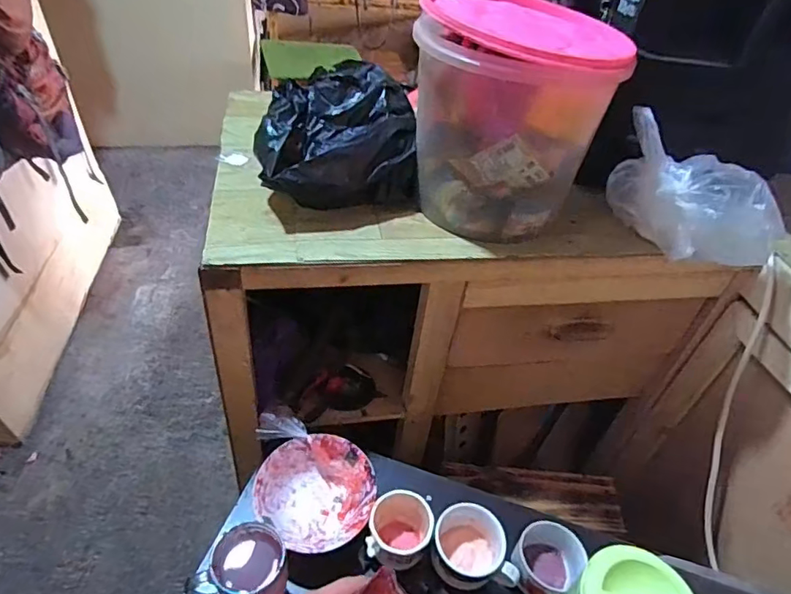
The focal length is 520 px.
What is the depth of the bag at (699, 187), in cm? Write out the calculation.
Endpoints: (616, 165), (769, 258)
True size ≈ 23.3 cm
Size in the image = √((769 - 616)² + (258 - 165)²) = 179 px
Depth = focal length × true size / size in the image = 520 × 23.3 / 179 = 67.7 cm
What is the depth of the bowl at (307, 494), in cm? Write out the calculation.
Endpoints: (252, 494), (377, 494)
True size ≈ 16.5 cm
Size in the image = 377 - 252 = 125 px
Depth = focal length × true size / size in the image = 520 × 16.5 / 125 = 68.6 cm
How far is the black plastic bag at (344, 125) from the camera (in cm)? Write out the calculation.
Endpoints: (253, 138), (415, 138)
True size ≈ 22.7 cm
Size in the image = 415 - 253 = 162 px
Depth = focal length × true size / size in the image = 520 × 22.7 / 162 = 72.9 cm
